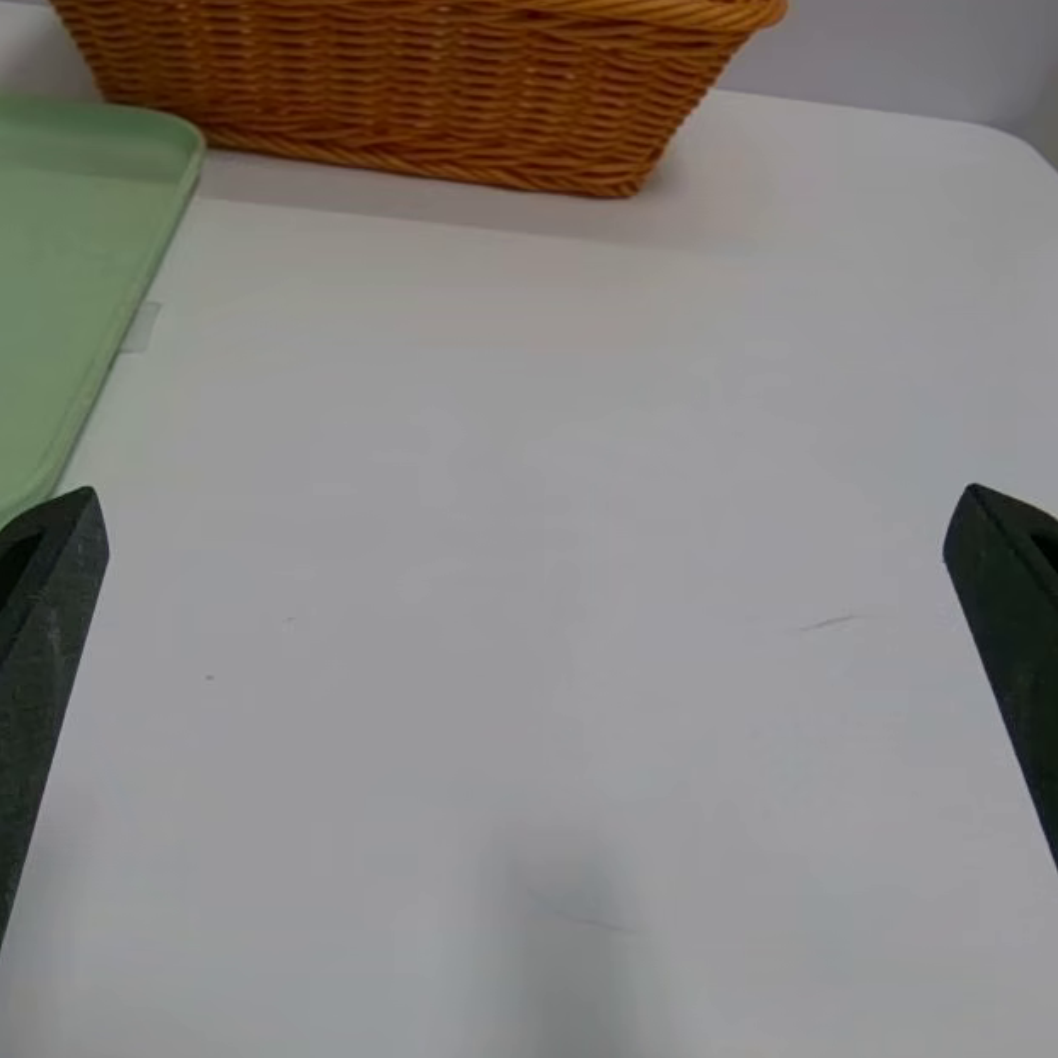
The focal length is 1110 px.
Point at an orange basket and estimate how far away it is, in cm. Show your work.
Pixel: (419, 70)
Edge pixels: (92, 74), (720, 74)
Span in pixels = 720 - 92 = 628 px
Physical span ~ 24.5 cm
Depth = focal length * physical span / span in pixels = 1110 * 24.5 / 628 = 43.3 cm
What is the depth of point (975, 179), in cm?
52.9
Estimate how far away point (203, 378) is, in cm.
33.1
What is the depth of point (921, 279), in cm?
43.6
